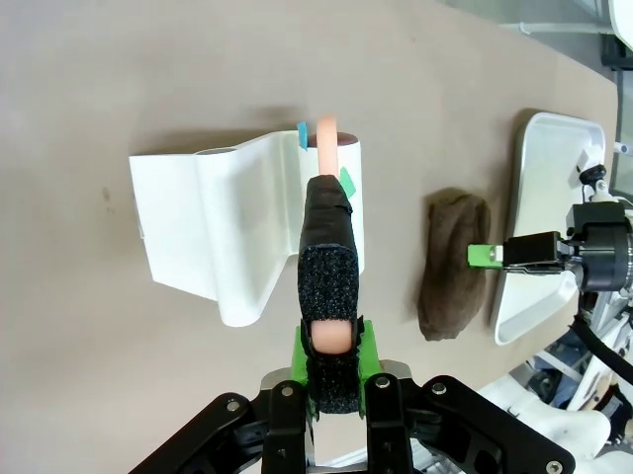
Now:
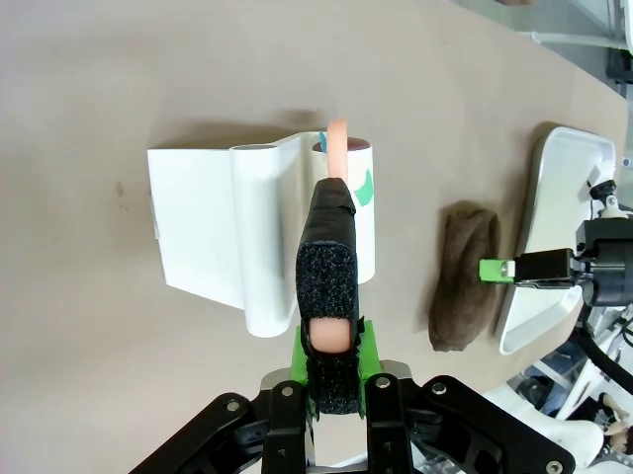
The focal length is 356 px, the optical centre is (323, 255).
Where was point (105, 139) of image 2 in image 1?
[90, 148]
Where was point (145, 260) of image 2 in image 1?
[133, 259]
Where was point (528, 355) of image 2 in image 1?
[528, 345]
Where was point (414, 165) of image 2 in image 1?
[390, 157]
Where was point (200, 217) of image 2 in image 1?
[177, 215]
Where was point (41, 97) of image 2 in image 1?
[30, 112]
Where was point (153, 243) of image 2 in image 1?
[139, 242]
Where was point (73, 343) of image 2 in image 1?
[70, 341]
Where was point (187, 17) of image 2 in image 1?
[159, 30]
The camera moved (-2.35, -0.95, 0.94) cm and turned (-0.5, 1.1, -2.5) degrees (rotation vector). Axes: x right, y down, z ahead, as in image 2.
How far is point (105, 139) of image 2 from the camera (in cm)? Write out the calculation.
Match in image 1: (90, 148)
Lens distortion: too large to triangulate
Depth ≈ 20.1 cm
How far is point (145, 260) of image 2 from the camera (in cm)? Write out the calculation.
Match in image 1: (133, 259)
Lens distortion: too large to triangulate
Depth ≈ 24.7 cm
